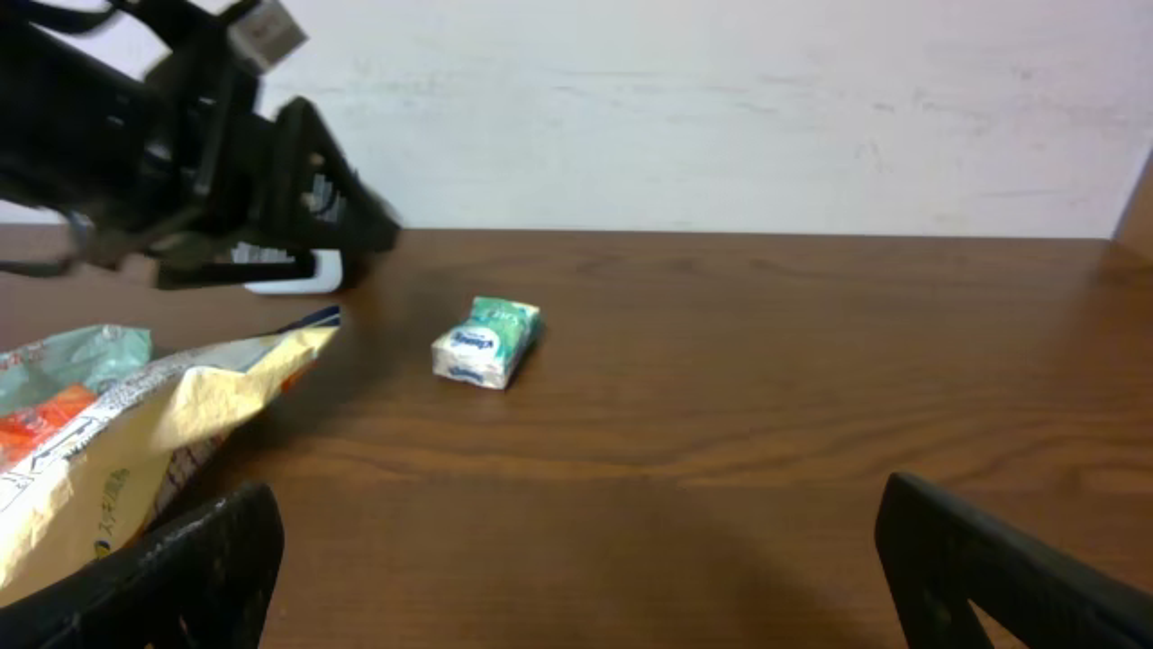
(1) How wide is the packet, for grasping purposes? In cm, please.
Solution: 5.2 cm, roughly.
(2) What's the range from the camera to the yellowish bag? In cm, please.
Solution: Depth: 25.8 cm.
